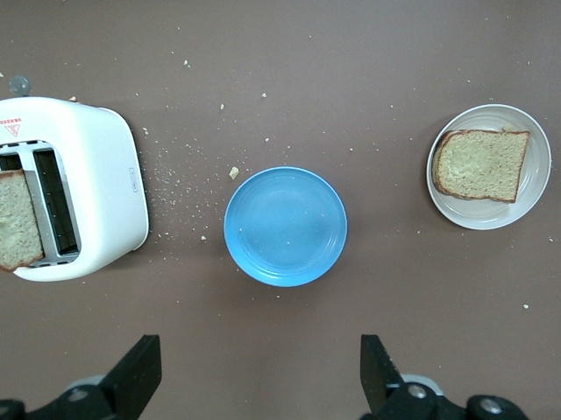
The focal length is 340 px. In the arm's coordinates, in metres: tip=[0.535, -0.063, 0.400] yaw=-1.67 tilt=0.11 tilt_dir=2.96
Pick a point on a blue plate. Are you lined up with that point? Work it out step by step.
Blue plate: pixel (285, 219)
Spot straight below the gripper: (279, 203)
Offset right in the image ≈ 0.009 m
Offset up in the image ≈ -0.027 m
Image right, in the arm's axes = (cos(yaw), sin(yaw)) = (cos(-1.67), sin(-1.67)) = (-0.099, -0.995)
Image up, in the arm's axes = (-sin(yaw), cos(yaw)) = (0.995, -0.099)
Move = offset right · image right + offset up · image up = 0.009 · (-0.099, -0.995) + (-0.027) · (0.995, -0.099) = (-0.028, -0.006) m
Target = tip + move = (0.535, -0.063) + (-0.028, -0.006) = (0.507, -0.069) m
Length of the move = √((-0.028)² + (-0.006)²) = 0.029 m
Lined up (within 0.02 m)? 0.029 ≥ 0.02, so no
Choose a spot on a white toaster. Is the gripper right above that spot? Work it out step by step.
White toaster: pixel (74, 150)
Spot straight below the gripper: (279, 203)
Offset right in the image ≈ -0.233 m
Offset up in the image ≈ 0.091 m
Image right, in the arm's axes = (cos(yaw), sin(yaw)) = (cos(-1.67), sin(-1.67)) = (-0.099, -0.995)
Image up, in the arm's axes = (-sin(yaw), cos(yaw)) = (0.995, -0.099)
Move = offset right · image right + offset up · image up = -0.233 · (-0.099, -0.995) + 0.091 · (0.995, -0.099) = (0.114, 0.223) m
Target = tip + move = (0.535, -0.063) + (0.114, 0.223) = (0.649, 0.160) m
Length of the move = √(0.114² + 0.223²) = 0.250 m
Lined up (within 0.02 m)? 0.250 ≥ 0.02, so no
